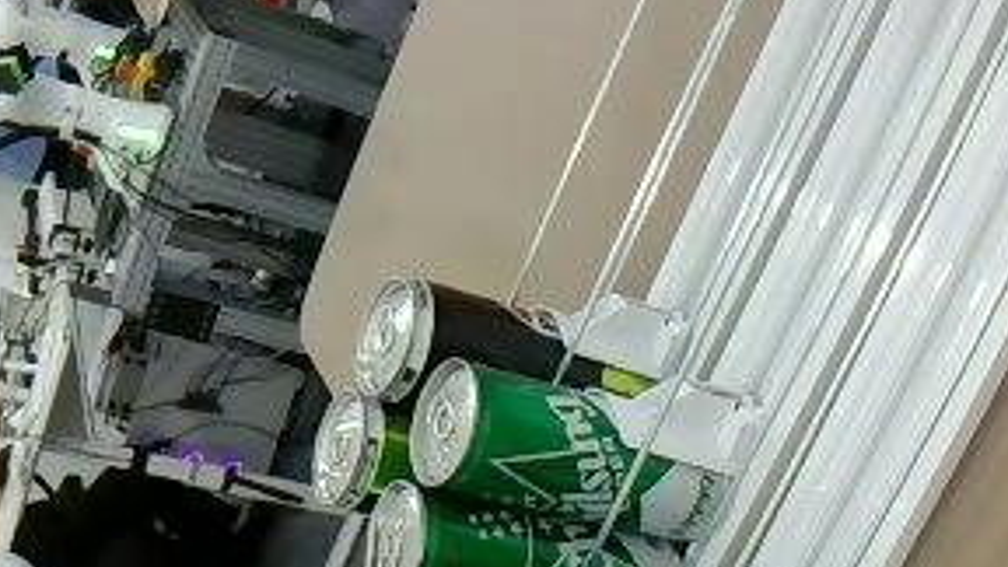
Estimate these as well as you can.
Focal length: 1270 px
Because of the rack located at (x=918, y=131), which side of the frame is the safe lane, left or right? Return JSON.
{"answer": "left"}
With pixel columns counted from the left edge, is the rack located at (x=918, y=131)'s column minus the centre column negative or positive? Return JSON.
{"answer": "positive"}
